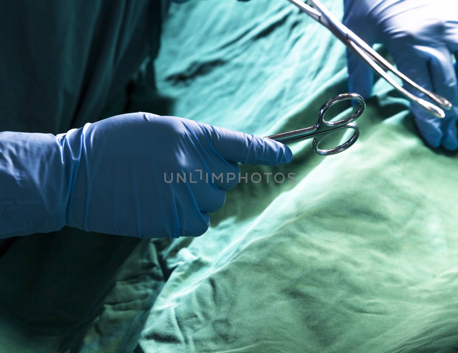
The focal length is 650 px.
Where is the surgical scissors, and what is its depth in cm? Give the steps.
Location: (327, 126)
Opposite edges: (266, 138), (365, 106)
Size in the image = √((365 - 266)² + (138 - 106)²) = 104 px
Actual size ≈ 8.3 cm
Distance from the camera = focal length · actual size / size in the image = 650 · 8.3 / 104 = 51.9 cm
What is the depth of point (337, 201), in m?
0.56
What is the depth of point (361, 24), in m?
0.68
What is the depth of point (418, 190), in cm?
58.2
